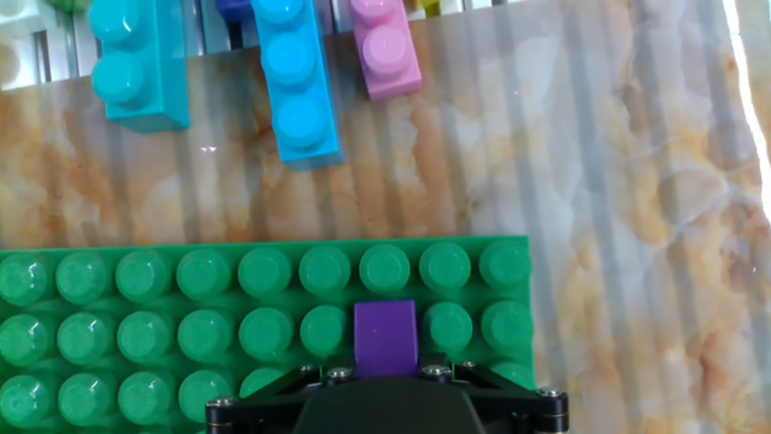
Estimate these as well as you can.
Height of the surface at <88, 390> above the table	3.7 inches.
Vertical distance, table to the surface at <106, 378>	3.4 inches.
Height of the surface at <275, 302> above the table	3.6 inches.
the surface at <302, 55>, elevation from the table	2.2 inches.
